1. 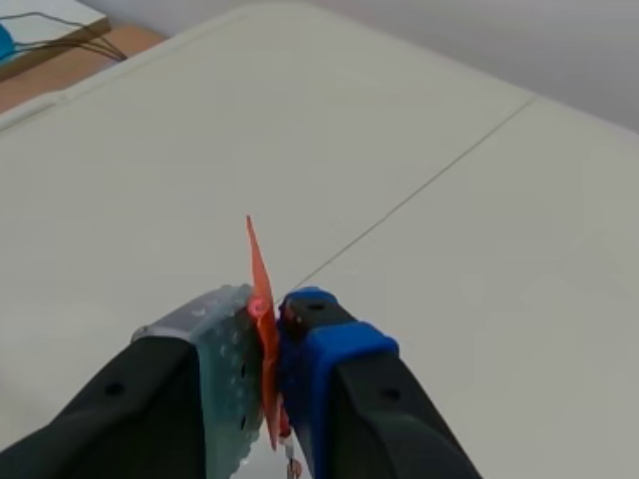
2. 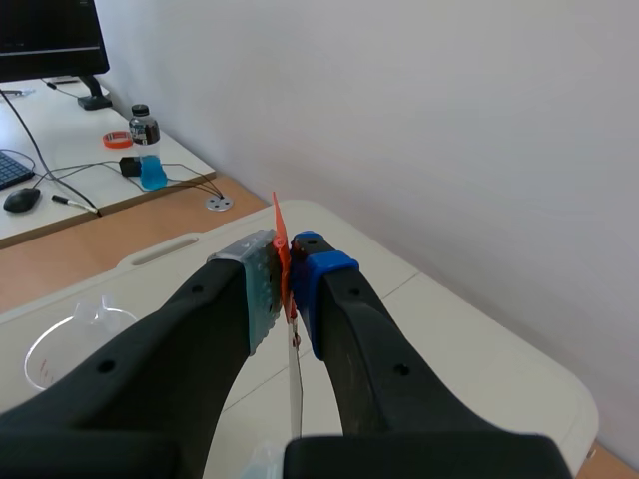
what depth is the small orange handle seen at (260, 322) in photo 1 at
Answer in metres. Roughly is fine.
0.12 metres
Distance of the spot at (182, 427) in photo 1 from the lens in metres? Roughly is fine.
0.10 metres
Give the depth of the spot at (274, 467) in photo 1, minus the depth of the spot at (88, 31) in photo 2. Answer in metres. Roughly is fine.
-0.89 metres
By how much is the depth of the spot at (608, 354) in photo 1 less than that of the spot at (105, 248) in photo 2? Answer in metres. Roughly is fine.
0.55 metres
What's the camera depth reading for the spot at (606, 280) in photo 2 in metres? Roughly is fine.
0.54 metres
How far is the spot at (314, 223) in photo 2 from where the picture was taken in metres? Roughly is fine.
0.67 metres
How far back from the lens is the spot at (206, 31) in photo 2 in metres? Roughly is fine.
0.97 metres
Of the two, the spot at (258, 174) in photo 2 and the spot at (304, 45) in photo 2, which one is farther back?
the spot at (258, 174) in photo 2
